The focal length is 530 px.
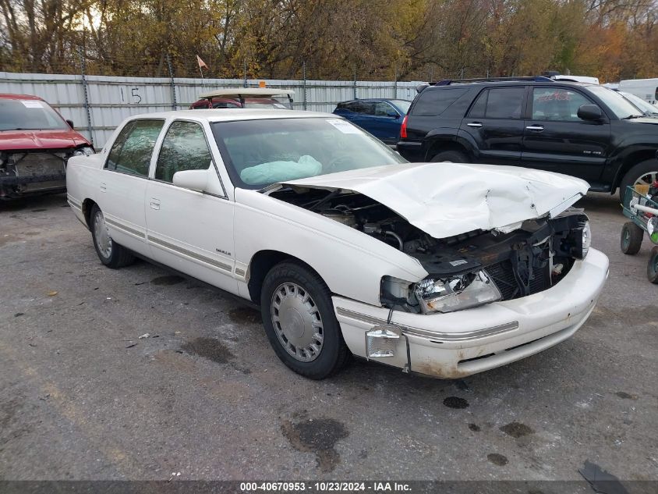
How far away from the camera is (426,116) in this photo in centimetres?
896

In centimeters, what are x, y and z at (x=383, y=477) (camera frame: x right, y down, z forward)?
(26, 107, 245)

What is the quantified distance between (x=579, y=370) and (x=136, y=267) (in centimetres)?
430

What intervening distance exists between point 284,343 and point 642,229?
428cm

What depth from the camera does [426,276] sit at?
270cm

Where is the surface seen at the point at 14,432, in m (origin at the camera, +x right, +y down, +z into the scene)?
(-1.68, 0.99, 2.83)

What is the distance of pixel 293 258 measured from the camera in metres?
3.25

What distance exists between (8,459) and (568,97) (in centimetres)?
790

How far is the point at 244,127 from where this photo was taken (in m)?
4.08

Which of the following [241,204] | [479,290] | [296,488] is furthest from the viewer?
[241,204]

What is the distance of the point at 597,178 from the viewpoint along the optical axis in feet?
24.6

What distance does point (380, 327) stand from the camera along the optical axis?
9.02 feet

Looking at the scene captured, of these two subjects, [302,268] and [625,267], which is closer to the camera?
[302,268]

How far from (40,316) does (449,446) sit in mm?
3461

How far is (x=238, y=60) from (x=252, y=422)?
2174cm

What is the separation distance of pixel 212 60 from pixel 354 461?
22.4 metres

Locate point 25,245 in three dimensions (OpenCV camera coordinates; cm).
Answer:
(-373, -2, 651)

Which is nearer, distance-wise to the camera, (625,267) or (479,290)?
(479,290)

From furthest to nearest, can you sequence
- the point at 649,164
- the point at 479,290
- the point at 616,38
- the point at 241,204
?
the point at 616,38
the point at 649,164
the point at 241,204
the point at 479,290

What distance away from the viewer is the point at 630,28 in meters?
43.7

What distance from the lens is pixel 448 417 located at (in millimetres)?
2923

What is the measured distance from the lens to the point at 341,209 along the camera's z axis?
342cm

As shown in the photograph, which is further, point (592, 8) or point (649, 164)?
point (592, 8)
